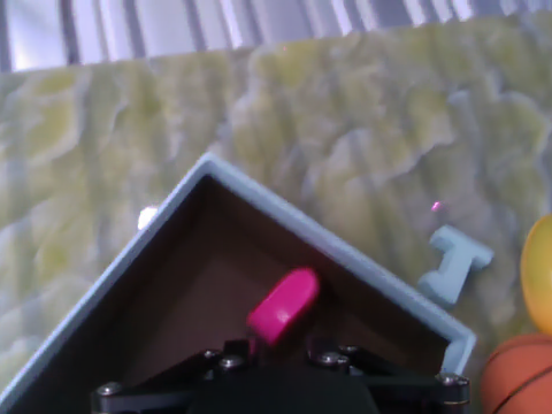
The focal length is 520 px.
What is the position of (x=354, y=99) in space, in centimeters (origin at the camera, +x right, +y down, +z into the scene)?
(5.3, -7.2, 34.5)

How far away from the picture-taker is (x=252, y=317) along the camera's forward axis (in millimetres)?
261

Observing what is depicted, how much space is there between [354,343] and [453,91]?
0.638 feet

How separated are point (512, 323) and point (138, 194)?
9.17 inches

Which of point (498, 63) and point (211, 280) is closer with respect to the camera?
point (211, 280)

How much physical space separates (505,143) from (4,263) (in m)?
0.32

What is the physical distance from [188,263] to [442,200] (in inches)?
6.43

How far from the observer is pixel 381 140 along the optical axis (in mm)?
337

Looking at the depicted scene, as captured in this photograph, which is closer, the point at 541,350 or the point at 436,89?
the point at 541,350

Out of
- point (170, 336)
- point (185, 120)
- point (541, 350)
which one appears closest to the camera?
point (541, 350)

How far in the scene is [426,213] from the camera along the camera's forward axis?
1.063 ft

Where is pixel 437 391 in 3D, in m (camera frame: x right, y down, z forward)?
(0.039, 0.045, 0.126)

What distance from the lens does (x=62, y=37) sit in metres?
0.33

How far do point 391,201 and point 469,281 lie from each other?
6.7cm

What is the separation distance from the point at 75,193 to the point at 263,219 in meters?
0.11

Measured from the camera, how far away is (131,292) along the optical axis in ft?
0.90

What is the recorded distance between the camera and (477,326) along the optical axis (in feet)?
1.00

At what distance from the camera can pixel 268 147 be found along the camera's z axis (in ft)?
1.07

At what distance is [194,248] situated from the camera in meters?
0.30

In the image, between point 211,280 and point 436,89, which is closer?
point 211,280

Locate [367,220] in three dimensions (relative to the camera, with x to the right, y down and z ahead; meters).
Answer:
(0.056, 0.008, 0.317)

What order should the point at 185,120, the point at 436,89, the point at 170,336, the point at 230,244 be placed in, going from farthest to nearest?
1. the point at 436,89
2. the point at 185,120
3. the point at 230,244
4. the point at 170,336

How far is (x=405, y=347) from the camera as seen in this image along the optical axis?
0.841 feet
